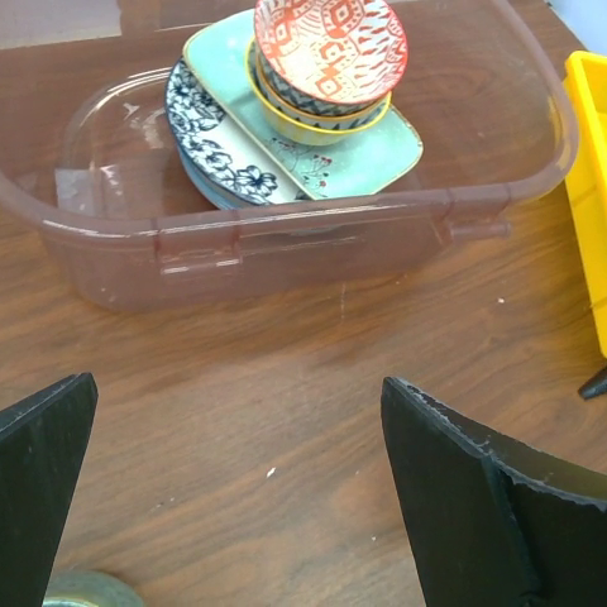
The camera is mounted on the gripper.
**How far from the tips of my gripper is the blue-patterned plate at column 211, row 139?
(A) 0.201 m
(B) 0.123 m
(C) 0.328 m**
(C) 0.328 m

**how far ahead along the gripper direction is the plastic bin at column 55, row 82
(A) 0.369 m
(B) 0.199 m**
(A) 0.369 m

**Is the gripper pointing at the yellow bowl at column 310, row 135 tightly enough, meaning within 0.05 m?
(A) Yes
(B) No**
(B) No

**What is the fingertip distance to the small red-patterned bowl at column 335, row 53?
(A) 0.352 m
(B) 0.082 m
(C) 0.040 m
(D) 0.170 m**
(A) 0.352 m

**Left or right: which way must the jaws travel to line up with the plastic bin at column 55, row 82?
(A) right
(B) left**
(B) left

**How much further along its pointing direction must the tool tip go to reach the level of the yellow bowl at column 310, row 135?
(A) 0.277 m
(B) 0.168 m**
(A) 0.277 m

